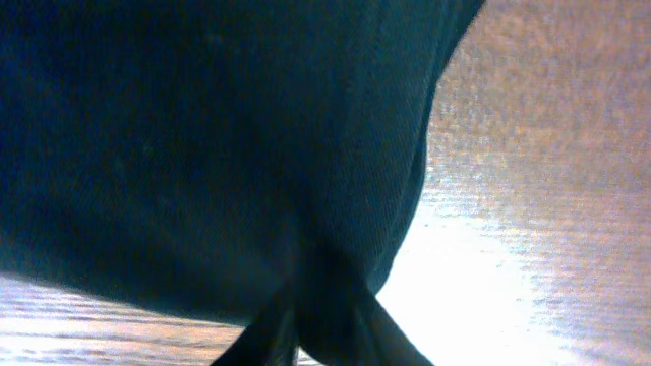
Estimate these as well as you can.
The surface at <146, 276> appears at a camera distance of 4 inches.
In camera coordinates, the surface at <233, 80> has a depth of 4 inches.
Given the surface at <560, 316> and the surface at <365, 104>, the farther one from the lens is the surface at <560, 316>.
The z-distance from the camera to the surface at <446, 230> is 5 inches.
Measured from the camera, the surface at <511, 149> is 5 inches away.
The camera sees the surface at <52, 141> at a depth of 4 inches.
